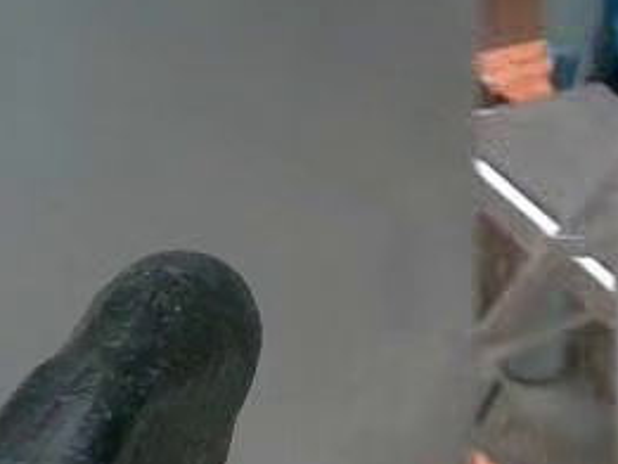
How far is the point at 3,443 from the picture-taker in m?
0.07

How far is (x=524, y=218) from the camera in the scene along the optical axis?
82.8 centimetres

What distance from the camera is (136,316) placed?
0.09m

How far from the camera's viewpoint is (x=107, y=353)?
8.1cm

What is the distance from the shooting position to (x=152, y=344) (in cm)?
8.4

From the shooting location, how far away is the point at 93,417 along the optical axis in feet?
0.24
